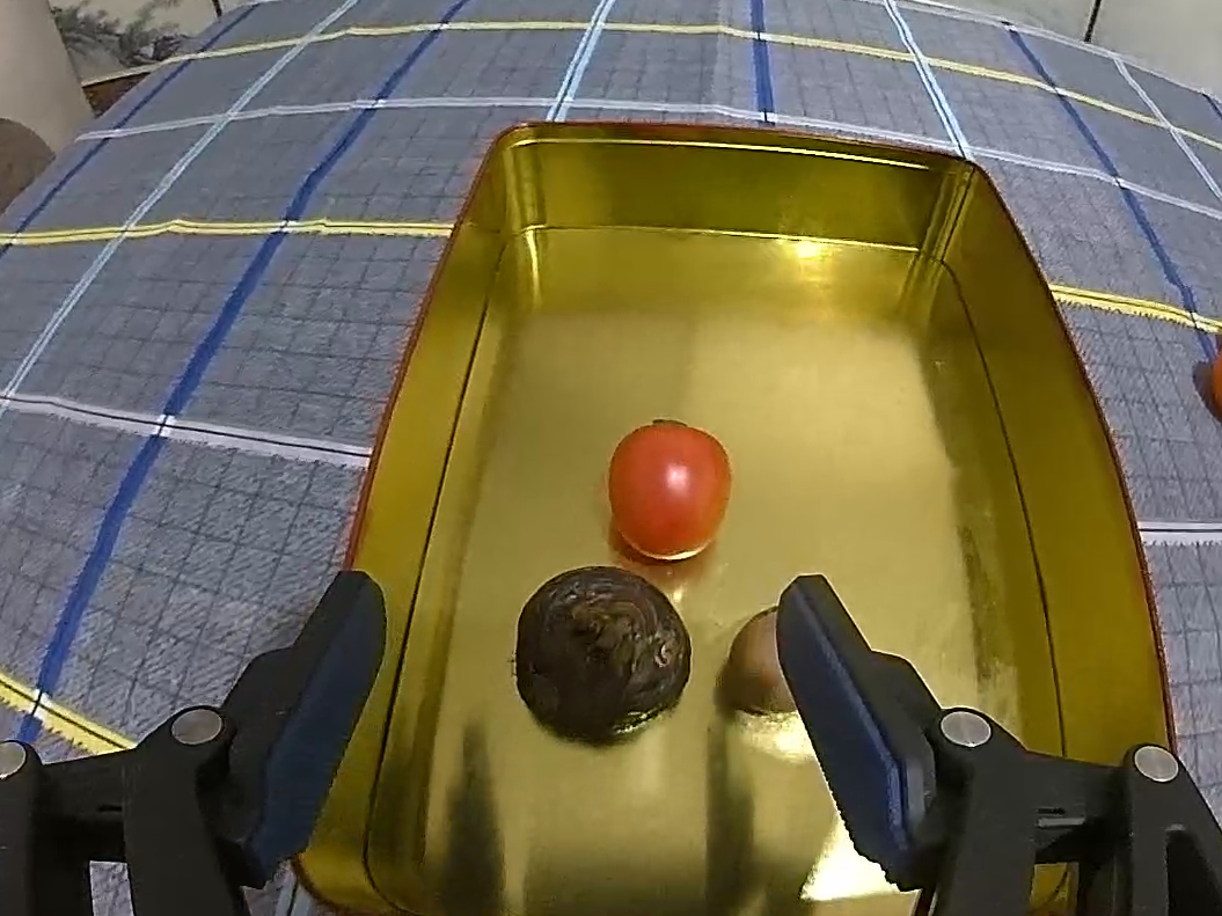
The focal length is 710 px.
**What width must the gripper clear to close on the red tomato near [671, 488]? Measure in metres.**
Roughly 0.030 metres

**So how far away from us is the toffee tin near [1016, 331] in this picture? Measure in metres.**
Roughly 0.192 metres

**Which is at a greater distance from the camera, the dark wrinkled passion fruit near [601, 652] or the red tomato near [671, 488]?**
The red tomato

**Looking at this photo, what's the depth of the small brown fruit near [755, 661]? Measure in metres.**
Roughly 0.149 metres

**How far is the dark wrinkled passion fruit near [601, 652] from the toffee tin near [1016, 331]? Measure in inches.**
Roughly 6.3 inches

